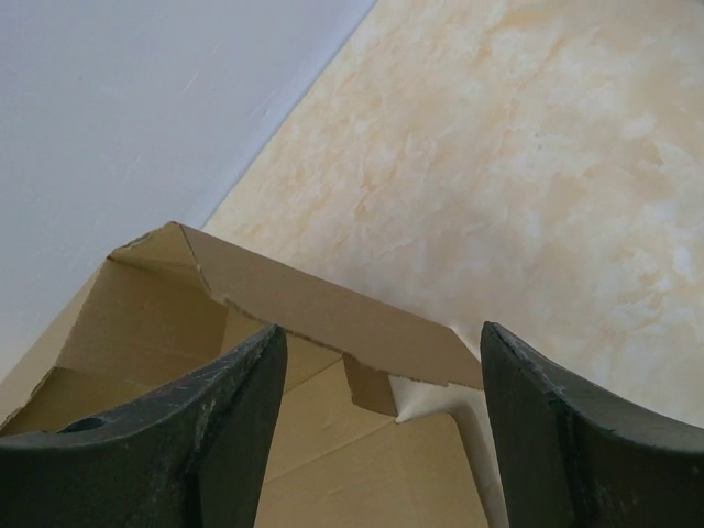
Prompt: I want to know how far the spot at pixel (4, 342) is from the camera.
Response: 0.659 m

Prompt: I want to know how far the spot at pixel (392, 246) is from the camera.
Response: 0.352 m

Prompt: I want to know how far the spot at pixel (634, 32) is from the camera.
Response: 0.260 m

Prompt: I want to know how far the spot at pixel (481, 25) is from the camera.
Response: 0.347 m

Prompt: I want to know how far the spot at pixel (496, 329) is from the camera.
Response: 0.137 m

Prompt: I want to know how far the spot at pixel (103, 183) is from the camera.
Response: 0.537 m

